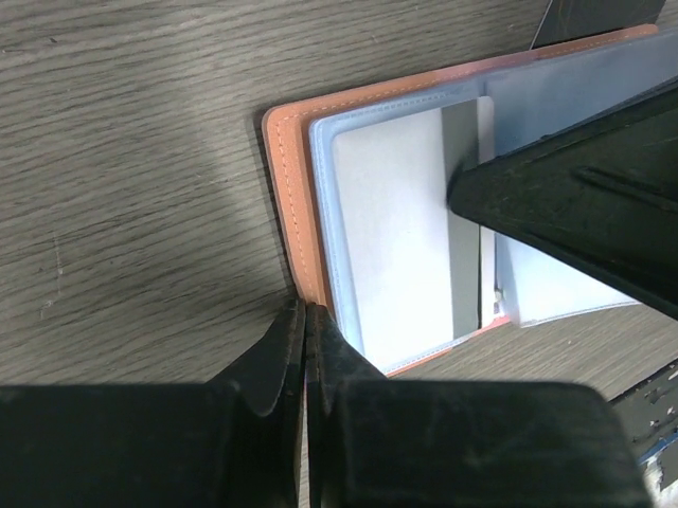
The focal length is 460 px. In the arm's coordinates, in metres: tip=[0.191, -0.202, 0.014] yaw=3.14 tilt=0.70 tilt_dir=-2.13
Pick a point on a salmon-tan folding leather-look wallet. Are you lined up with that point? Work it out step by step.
Salmon-tan folding leather-look wallet: at (287, 119)
Where the gripper would land if lowered straight down: (297, 308)
Gap right in the picture ≈ -0.005 m
Gap up in the picture ≈ 0.060 m
Picture right, in the arm's axes = (cos(yaw), sin(yaw)) = (cos(3.14), sin(3.14)) = (-1.000, 0.002)
Picture up, in the arm's axes = (-sin(yaw), cos(yaw)) = (-0.002, -1.000)
Move = gap right * picture right + gap up * picture up = -0.005 * (-1.000, 0.002) + 0.060 * (-0.002, -1.000) = (0.005, -0.060) m
Target = tip + move = (0.191, -0.202) + (0.005, -0.060) = (0.196, -0.262) m
Length of the move = sqrt(0.005^2 + (-0.060)^2) = 0.060 m
Lined up (within 0.02 m)? 0.060 >= 0.02, so no
